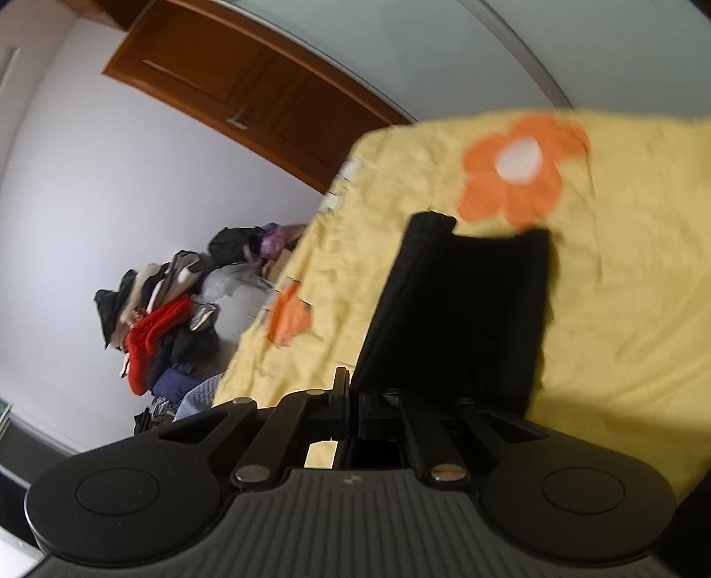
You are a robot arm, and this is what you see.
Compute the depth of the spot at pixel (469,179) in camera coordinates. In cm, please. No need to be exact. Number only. 18
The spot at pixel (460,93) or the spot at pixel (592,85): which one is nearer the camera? spot at pixel (592,85)
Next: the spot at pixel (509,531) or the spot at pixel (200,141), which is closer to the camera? spot at pixel (509,531)
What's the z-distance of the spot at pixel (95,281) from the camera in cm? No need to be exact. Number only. 183
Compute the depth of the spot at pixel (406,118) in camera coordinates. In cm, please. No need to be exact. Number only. 109
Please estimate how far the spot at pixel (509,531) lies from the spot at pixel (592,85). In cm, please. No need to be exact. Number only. 61
